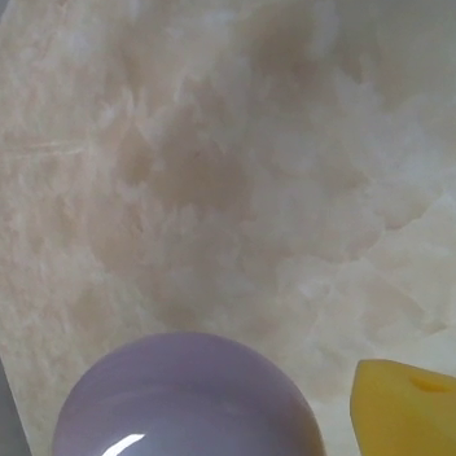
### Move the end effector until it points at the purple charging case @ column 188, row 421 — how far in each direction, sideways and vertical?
0.2 in right, 0.1 in down

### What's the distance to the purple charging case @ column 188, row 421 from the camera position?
3.5 in

